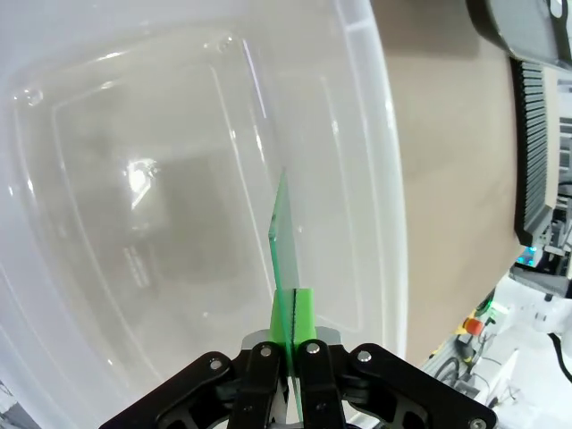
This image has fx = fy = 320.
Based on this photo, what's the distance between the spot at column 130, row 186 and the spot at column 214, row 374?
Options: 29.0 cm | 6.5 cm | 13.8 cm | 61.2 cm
13.8 cm
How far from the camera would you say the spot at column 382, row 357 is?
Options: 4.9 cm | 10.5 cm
10.5 cm
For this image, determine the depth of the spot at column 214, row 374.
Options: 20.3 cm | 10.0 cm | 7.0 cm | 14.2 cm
10.0 cm
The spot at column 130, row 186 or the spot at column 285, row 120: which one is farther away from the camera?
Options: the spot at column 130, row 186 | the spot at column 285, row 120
the spot at column 285, row 120
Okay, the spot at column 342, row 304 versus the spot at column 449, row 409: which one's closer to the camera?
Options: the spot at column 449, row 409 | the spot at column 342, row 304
the spot at column 449, row 409
